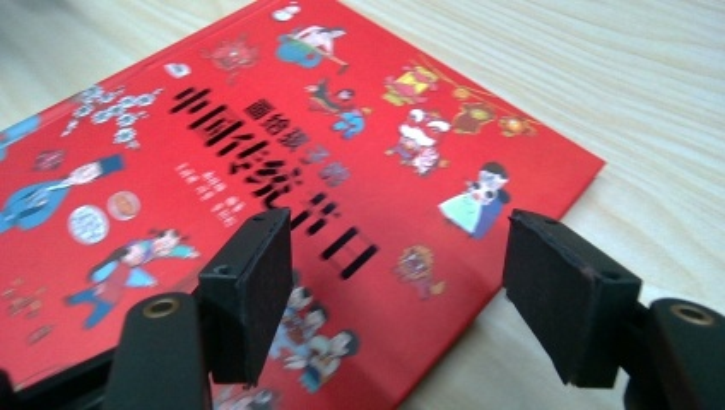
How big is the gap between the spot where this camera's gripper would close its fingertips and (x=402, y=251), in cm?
1.0

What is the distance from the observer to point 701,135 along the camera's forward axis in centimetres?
15.2

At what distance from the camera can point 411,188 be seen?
0.422ft

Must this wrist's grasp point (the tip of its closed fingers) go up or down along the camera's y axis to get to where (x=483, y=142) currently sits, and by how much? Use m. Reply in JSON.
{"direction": "up", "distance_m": 0.030}

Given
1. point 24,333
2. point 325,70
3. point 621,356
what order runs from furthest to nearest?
point 325,70 → point 24,333 → point 621,356

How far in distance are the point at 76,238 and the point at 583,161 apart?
0.580 feet

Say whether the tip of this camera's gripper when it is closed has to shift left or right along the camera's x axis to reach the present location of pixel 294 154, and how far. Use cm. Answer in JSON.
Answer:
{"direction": "left", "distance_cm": 3.4}

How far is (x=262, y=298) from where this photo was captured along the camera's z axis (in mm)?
72

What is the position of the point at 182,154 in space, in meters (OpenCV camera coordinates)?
(-0.067, -0.019, 0.139)

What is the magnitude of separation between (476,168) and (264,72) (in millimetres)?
98

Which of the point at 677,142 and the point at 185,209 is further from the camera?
the point at 677,142

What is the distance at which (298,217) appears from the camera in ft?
0.41

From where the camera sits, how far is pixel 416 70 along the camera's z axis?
6.25 inches

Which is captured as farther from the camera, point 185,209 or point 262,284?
point 185,209

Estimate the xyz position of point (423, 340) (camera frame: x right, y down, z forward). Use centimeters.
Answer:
(1.7, 3.8, 10.4)

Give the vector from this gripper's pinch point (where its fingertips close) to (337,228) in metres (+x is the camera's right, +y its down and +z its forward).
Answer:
(-0.017, 0.001, 0.009)

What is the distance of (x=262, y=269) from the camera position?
2.84 inches

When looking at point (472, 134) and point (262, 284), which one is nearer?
point (262, 284)

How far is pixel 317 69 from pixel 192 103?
5.4cm

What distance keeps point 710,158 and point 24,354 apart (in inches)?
9.59

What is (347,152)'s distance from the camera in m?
0.14

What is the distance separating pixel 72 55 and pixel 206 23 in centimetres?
6.7

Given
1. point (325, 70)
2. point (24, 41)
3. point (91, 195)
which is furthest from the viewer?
point (24, 41)

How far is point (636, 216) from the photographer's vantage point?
0.438 feet

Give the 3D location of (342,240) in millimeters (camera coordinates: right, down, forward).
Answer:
(-6, 11, 119)

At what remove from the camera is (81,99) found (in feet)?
0.51
